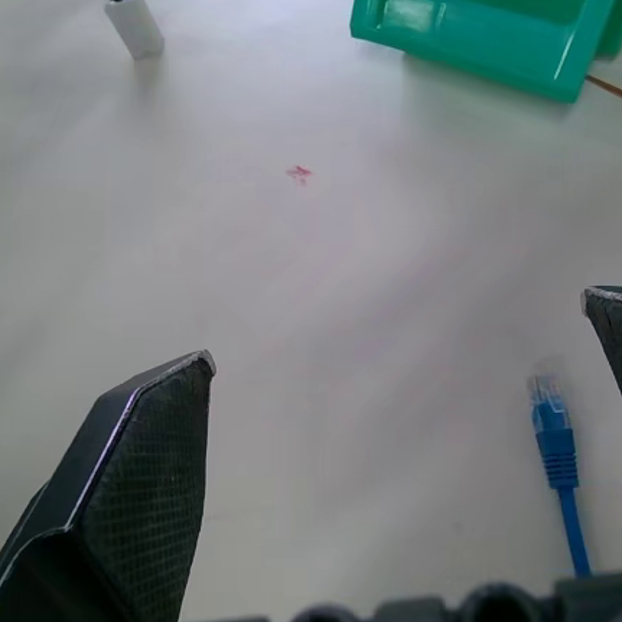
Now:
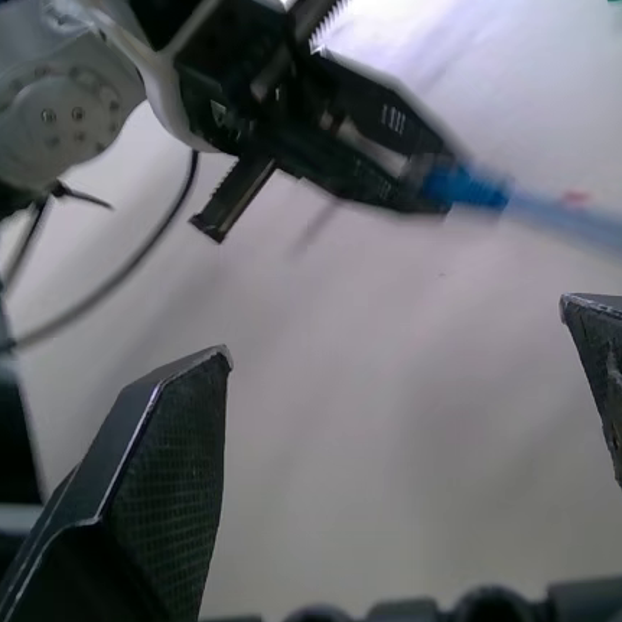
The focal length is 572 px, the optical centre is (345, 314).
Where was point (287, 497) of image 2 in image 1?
[35, 323]
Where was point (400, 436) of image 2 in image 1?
[135, 291]
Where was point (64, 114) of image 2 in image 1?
out of view
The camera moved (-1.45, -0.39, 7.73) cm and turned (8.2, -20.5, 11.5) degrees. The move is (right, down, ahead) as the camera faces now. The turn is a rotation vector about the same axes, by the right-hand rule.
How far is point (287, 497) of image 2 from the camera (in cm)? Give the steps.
Same point in image 1: (35, 323)
Lens distortion: small
With the camera's turn undone = (35, 323) rotated by (-8.2, 20.5, -11.5) degrees = (276, 437)
Parallax in y = 437 - 497 = -60 px
Pixels from centre = 437 - 314 = 123 px
Depth = (focal length · move down - pixels from centre · move ahead) / parallax = (572 · (-0.39) - 123 · 7.73) / (-60) = (-223.08 - 950.79) / (-60) = -1173.87 / (-60) = 19.6 cm
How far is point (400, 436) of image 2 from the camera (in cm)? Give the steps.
Same point in image 1: (135, 291)
Lens distortion: small
With the camera's turn undone = (135, 291) rotated by (-8.2, 20.5, -11.5) degrees = (354, 393)
Parallax in x = 354 - 400 = -46 px
Pixels from centre = 354 - 345 = 9 px
Depth = (focal length · move right - pixels from centre · move ahead) / parallax = (572 · (-1.45) - 9 · 7.73) / (-46) = (-829.4 - 69.57) / (-46) = -898.97 / (-46) = 19.5 cm
